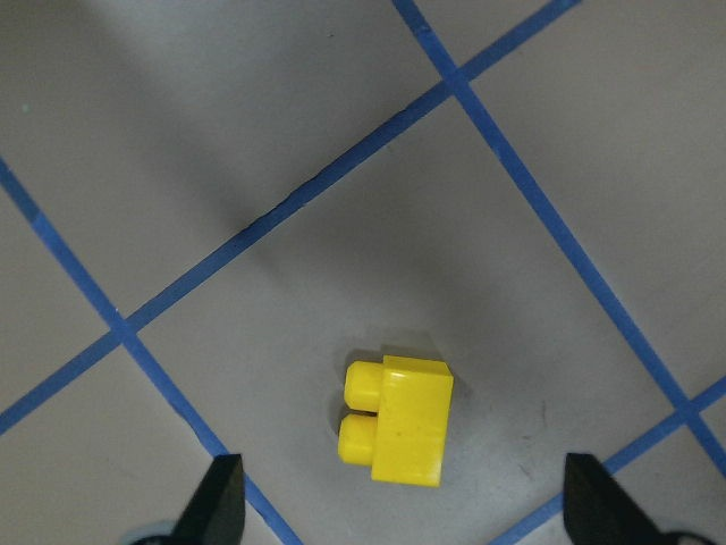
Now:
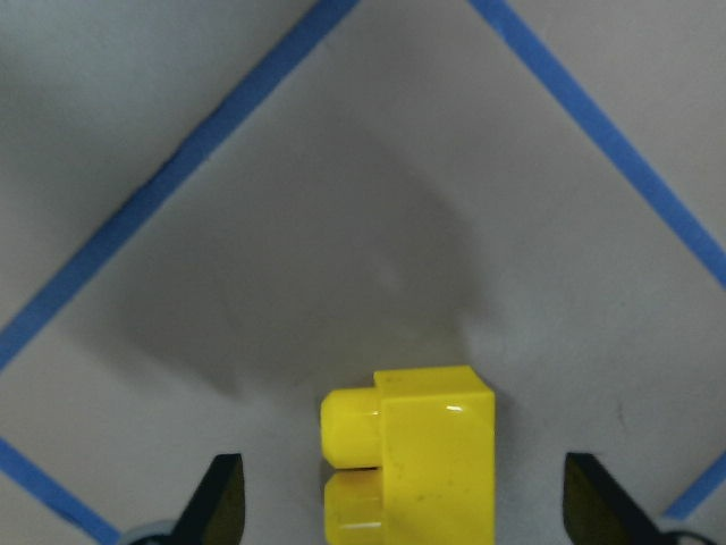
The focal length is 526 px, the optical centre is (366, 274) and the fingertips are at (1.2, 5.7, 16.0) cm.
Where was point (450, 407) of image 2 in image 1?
[425, 380]
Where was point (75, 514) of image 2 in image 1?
[185, 412]
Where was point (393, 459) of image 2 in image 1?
[386, 406]
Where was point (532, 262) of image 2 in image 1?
[496, 302]
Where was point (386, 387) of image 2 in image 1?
[388, 363]
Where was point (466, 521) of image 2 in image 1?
[425, 455]
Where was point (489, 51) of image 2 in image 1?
[488, 164]
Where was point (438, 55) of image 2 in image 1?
[455, 162]
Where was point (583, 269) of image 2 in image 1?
[530, 312]
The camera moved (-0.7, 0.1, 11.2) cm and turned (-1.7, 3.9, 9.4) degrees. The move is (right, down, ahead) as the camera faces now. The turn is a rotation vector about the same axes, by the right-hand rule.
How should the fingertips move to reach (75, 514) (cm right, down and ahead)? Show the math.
Same point in image 1: (185, 412)
Lens distortion: small
Corrected for the turn = (185, 412) rotated by (1.7, -3.9, -9.4) degrees = (170, 430)
Parallax in x = 170 − 75 = 95 px
Pixels from centre = 170 − 366 = -196 px
Depth = (focal length × move right − pixels from centre × move ahead) / parallax = (526 × (-0.7) − (-196) × 11.2) / 95 = (-368.2 − (-2195.2)) / 95 = 1827 / 95 = 19.2 cm
Right of the camera = (x − centre x) × depth / focal length = (75 − 366) × 19.2 / 526 = -10.6 cm
Down from the camera = (y − centre y) × depth / focal length = (514 − 274) × 19.2 / 526 = 8.8 cm
Offset = (right, down, depth) − fingertips = (-10.6, 8.8, 19.2) − (1.2, 5.7, 16.0) = (-11.8, 3.1, 3.2) cm
Between the fingers? no
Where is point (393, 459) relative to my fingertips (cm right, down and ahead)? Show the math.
Same point in image 1: (386, 406)
Lens distortion: small
Corrected for the turn = (386, 406) rotated by (1.7, -3.9, -9.4) degrees = (370, 387)
Parallax in y = 387 − 459 = -72 px
Pixels from centre = 387 − 274 = 113 px
Depth = (focal length × move down − pixels from centre × move ahead) / parallax = (526 × 0.1 − 113 × 11.2) / (-72) = (52.6 − 1265.6) / (-72) = -1213 / (-72) = 16.8 cm
Right of the camera = (x − centre x) × depth / focal length = (393 − 366) × 16.8 / 526 = 0.9 cm
Down from the camera = (y − centre y) × depth / focal length = (459 − 274) × 16.8 / 526 = 5.9 cm
Offset = (right, down, depth) − fingertips = (0.9, 5.9, 16.8) − (1.2, 5.7, 16.0) = (-0.3, 0.2, 0.8) cm
Between the fingers? maybe
